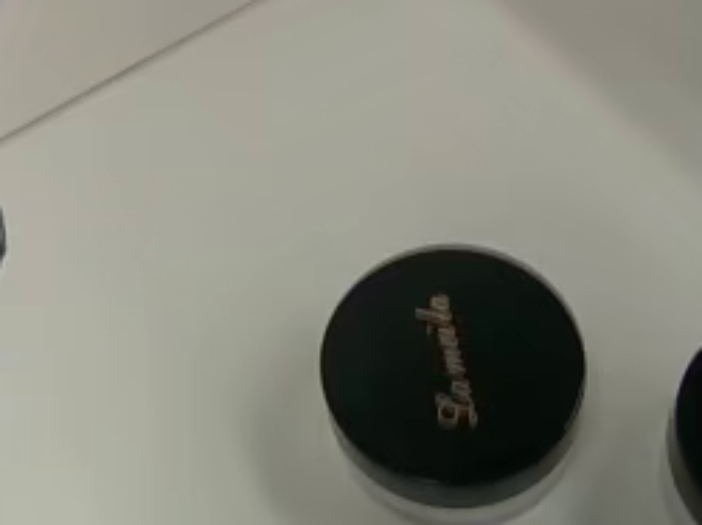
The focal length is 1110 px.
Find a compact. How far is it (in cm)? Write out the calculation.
Position in the image: (453, 366)
Opposite edges: (453, 248), (453, 523)
Span in pixels = 523 - 248 = 275 px
True span ≈ 5.4 cm
Depth = focal length * true span / span in pixels = 1110 * 5.4 / 275 = 21.8 cm
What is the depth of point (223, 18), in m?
0.325
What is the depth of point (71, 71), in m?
0.326
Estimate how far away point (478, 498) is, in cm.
20.8
